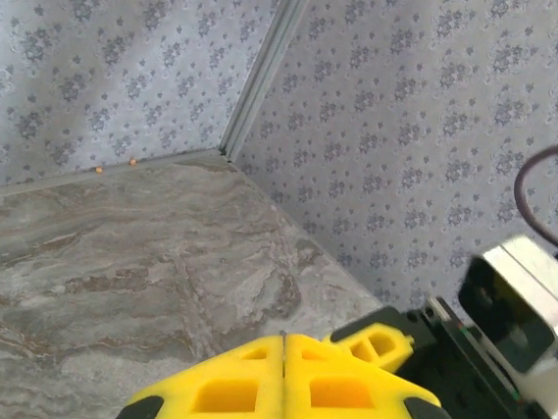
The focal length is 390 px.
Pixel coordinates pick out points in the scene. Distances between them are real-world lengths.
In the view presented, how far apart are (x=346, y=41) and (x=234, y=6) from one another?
9.18 inches

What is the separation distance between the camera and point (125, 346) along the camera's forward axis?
0.503 m

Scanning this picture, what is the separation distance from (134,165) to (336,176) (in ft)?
1.441

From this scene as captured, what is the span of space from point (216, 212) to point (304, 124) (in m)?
0.295

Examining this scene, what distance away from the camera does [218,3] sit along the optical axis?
0.697m

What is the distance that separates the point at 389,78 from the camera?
29.69 inches

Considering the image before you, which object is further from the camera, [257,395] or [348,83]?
[348,83]

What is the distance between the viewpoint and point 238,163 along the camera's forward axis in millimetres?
1040

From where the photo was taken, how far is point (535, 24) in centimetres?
60.3

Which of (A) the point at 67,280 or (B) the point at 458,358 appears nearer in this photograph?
(B) the point at 458,358

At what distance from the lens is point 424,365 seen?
196 mm

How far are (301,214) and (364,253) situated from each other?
183mm

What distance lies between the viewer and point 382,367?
17.6 centimetres

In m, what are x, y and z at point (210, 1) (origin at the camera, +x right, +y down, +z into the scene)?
(-0.122, -0.370, 0.683)

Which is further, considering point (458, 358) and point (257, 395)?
point (458, 358)

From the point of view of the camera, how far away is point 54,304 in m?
0.503

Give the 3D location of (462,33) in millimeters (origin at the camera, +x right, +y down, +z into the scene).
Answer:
(318, -304, 664)

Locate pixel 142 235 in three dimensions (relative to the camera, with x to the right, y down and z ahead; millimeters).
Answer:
(-234, 44, 659)

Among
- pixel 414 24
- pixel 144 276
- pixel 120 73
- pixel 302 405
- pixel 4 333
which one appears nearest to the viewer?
pixel 302 405

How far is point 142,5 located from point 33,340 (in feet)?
1.649

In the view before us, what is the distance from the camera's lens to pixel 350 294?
30.83 inches

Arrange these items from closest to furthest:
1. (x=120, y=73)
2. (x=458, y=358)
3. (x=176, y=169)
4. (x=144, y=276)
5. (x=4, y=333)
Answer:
(x=458, y=358)
(x=4, y=333)
(x=144, y=276)
(x=120, y=73)
(x=176, y=169)

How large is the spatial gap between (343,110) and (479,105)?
0.866 feet
